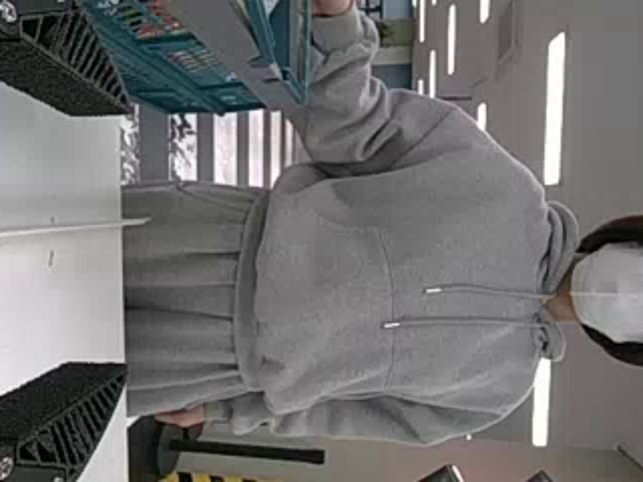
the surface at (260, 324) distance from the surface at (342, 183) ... 245 mm
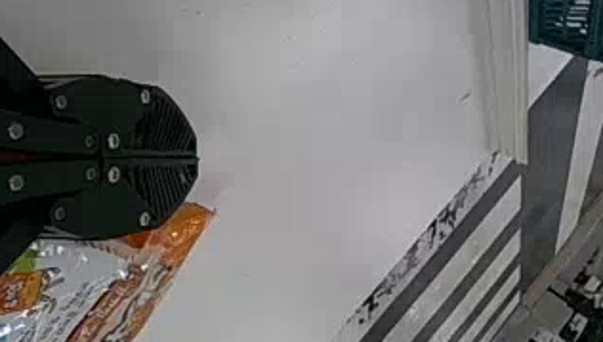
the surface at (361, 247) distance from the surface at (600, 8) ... 305 mm
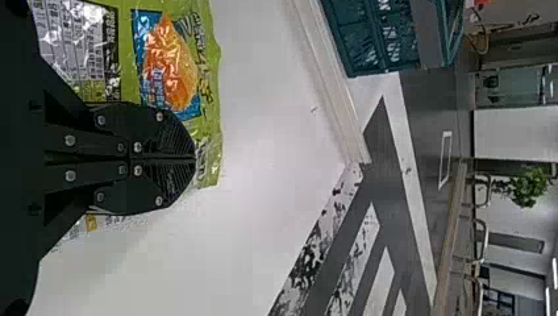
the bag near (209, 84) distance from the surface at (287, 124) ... 143 mm
